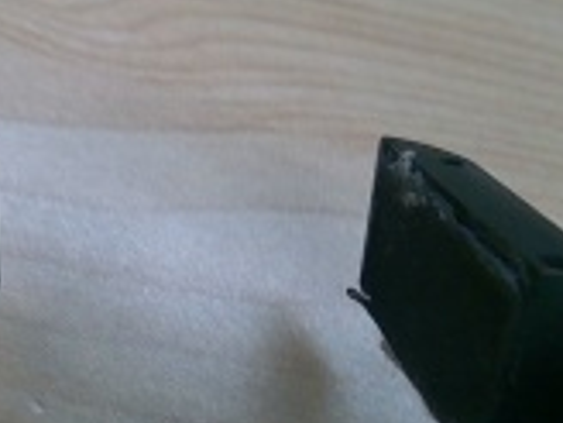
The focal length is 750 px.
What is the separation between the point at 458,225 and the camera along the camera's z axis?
0.282 ft

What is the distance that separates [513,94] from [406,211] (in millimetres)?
72

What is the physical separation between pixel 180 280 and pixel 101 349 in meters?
0.017

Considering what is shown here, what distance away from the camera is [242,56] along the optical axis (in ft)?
0.479

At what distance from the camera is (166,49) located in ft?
0.468

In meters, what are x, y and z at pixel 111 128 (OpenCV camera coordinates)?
(-0.031, -0.015, 0.132)

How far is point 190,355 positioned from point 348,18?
7.8 cm

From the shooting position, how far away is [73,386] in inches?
4.38

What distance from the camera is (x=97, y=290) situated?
0.389ft

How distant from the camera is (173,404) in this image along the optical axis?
11.4 centimetres

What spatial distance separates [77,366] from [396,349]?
47 millimetres

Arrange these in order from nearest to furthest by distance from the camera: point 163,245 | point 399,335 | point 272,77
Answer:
point 399,335, point 163,245, point 272,77

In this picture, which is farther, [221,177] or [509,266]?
[221,177]

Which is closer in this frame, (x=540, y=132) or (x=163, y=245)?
(x=163, y=245)

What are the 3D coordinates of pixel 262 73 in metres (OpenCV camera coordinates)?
(-0.004, -0.027, 0.145)

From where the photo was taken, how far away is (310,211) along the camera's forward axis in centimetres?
13.5

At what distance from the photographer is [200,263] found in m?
0.125

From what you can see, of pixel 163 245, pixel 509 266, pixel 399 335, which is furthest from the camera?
pixel 163 245

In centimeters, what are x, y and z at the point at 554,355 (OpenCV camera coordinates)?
(2.5, 1.3, 7.8)

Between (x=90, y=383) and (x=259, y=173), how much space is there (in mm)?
47

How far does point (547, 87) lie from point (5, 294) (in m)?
0.112

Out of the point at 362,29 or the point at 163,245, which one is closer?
the point at 163,245

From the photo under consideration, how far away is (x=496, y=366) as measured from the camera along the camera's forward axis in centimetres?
8.0
